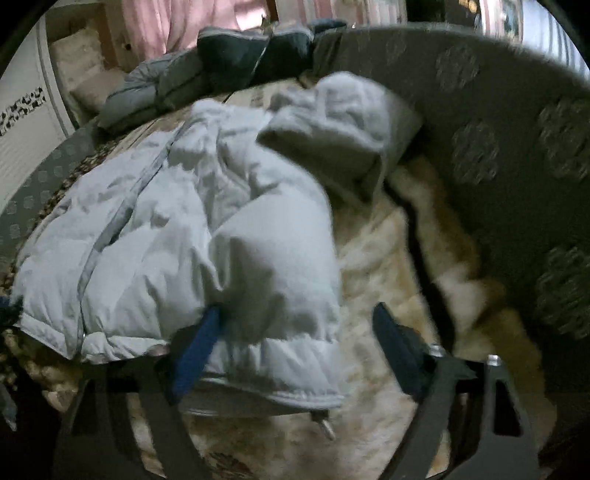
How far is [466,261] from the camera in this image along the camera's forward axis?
16.9 cm

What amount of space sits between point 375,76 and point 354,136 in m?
0.333

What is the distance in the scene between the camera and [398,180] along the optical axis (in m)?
0.247

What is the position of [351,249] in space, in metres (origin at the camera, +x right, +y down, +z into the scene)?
(0.050, 0.005, 0.199)

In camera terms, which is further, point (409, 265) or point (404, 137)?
point (404, 137)

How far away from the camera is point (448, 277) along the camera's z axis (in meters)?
0.152

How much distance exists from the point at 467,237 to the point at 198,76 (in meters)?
1.305

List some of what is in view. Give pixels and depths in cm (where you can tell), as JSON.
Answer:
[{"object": "dark jacket", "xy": [254, 48]}, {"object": "cream fluffy blanket", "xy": [387, 281], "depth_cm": 17.8}]

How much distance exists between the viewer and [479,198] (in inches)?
6.96

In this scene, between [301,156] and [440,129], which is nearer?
[301,156]

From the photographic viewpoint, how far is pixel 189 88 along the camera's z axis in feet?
2.950

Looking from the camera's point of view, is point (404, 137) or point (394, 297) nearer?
point (394, 297)

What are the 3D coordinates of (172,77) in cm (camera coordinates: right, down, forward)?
(-68.4, -91.7, 85.8)

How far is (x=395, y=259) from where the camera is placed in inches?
7.26

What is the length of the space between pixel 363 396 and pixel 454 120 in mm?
299

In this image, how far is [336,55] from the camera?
1.804 feet

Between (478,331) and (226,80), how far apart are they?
120.6 centimetres

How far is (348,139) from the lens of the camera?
0.174 metres
